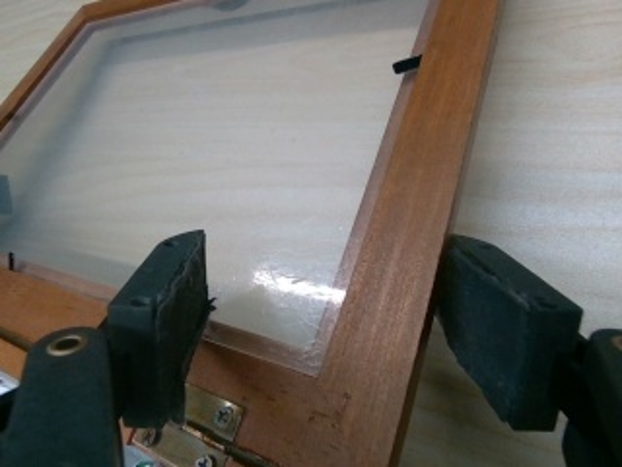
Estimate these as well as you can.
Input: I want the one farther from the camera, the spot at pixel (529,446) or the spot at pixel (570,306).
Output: spot at pixel (529,446)
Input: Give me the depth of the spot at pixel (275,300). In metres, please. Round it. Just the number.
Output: 0.15
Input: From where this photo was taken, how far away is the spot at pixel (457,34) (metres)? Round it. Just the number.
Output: 0.11
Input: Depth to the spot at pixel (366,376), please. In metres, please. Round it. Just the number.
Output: 0.08
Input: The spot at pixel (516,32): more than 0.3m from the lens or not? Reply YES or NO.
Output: NO
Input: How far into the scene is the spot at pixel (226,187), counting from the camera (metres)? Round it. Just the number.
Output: 0.18
